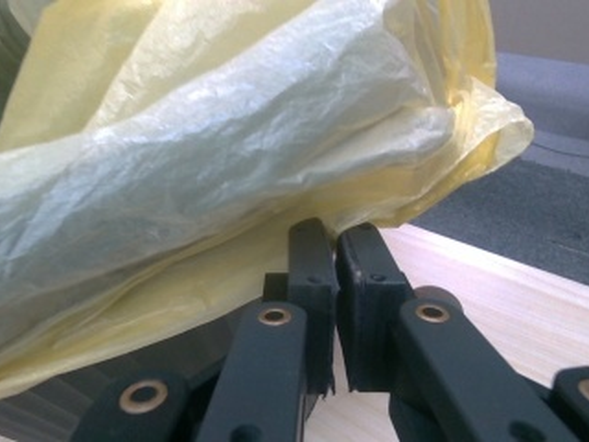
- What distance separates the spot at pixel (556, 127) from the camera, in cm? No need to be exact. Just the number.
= 152
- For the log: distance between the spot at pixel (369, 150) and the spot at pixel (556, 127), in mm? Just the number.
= 1765
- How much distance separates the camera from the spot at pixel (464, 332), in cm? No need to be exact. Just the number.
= 7
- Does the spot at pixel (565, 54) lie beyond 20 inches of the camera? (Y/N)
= Y
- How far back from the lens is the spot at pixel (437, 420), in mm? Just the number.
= 60
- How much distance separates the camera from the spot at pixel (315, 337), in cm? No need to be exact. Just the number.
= 8
